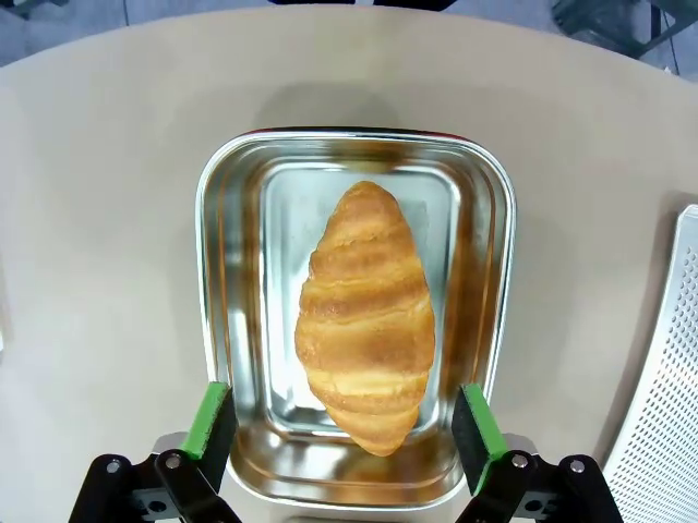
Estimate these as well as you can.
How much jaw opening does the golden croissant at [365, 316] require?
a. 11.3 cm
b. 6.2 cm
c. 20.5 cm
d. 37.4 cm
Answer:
b. 6.2 cm
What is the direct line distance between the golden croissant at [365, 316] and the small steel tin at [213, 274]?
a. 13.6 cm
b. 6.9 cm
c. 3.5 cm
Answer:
b. 6.9 cm
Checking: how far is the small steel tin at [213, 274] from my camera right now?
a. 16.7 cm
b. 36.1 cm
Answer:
a. 16.7 cm
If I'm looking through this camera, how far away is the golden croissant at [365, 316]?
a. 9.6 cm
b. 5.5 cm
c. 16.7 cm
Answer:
c. 16.7 cm
